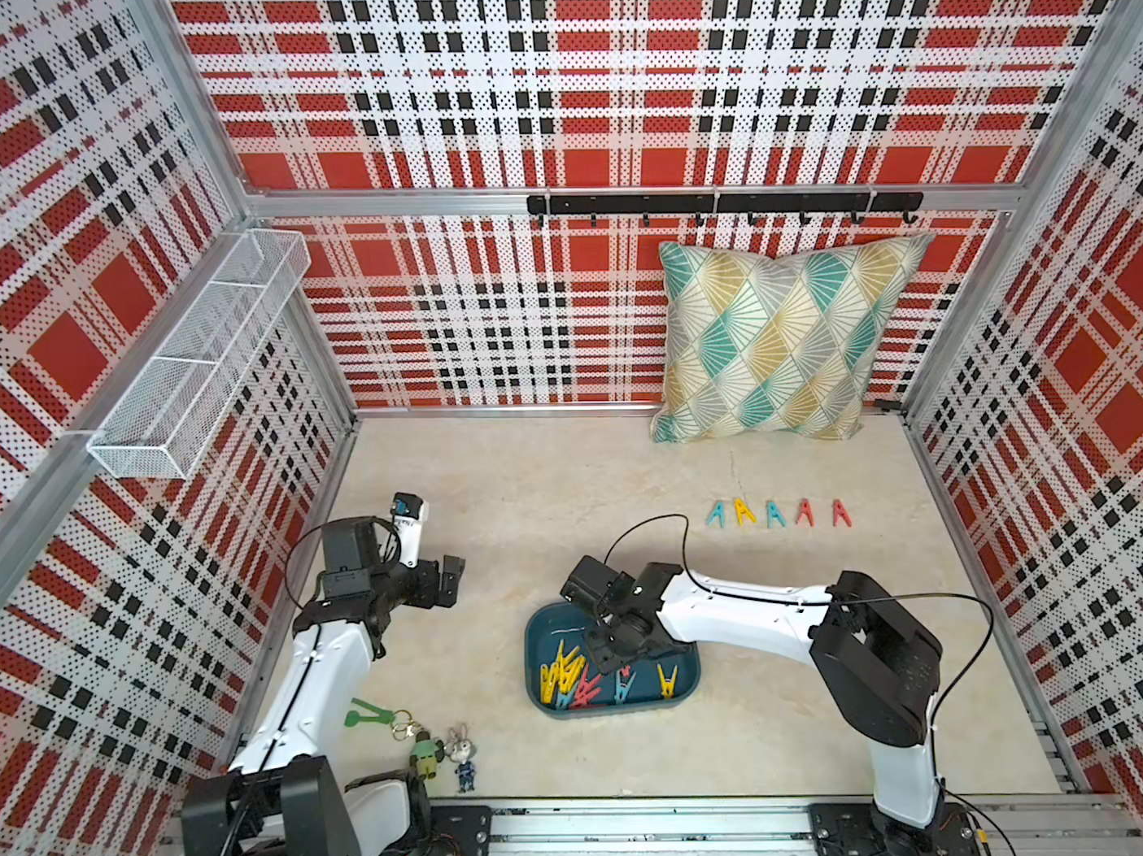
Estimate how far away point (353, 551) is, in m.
0.659
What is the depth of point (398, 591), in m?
0.734
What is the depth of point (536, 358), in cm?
121.4
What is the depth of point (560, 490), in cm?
110.9
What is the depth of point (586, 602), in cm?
72.1
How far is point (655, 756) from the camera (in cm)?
82.0
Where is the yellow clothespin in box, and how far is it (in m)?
(560, 675), 0.866 m
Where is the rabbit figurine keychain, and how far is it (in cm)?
(461, 750), 79.8 cm
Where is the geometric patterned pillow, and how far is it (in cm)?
(783, 344), 95.6 cm
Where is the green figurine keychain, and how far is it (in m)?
(429, 751), 0.807 m
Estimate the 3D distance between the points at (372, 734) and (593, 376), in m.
0.768
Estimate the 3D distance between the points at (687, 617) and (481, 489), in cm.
61.3
